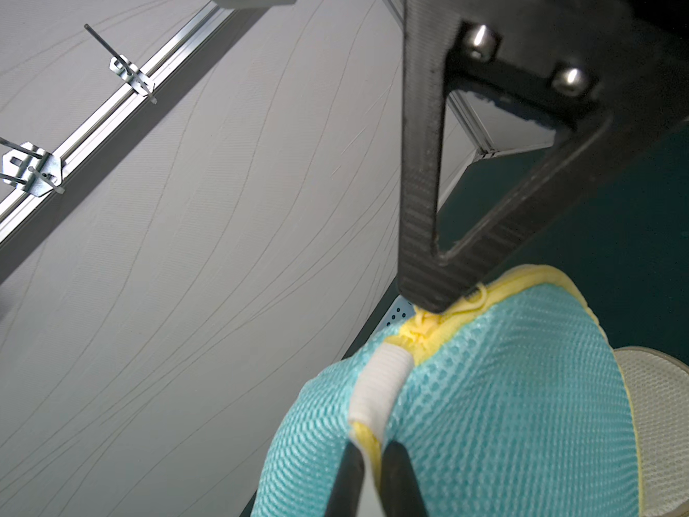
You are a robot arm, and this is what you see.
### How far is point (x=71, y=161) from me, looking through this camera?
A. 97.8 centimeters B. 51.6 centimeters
B. 51.6 centimeters

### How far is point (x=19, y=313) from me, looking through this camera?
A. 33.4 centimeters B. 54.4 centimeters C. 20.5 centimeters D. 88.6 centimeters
B. 54.4 centimeters

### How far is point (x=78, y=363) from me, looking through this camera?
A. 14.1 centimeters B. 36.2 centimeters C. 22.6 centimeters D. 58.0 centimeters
D. 58.0 centimeters

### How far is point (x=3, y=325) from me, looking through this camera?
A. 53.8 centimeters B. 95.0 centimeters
A. 53.8 centimeters

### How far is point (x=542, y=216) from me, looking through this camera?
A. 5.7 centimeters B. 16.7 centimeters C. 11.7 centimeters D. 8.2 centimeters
D. 8.2 centimeters

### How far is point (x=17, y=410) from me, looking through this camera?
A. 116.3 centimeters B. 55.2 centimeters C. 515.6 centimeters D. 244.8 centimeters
B. 55.2 centimeters

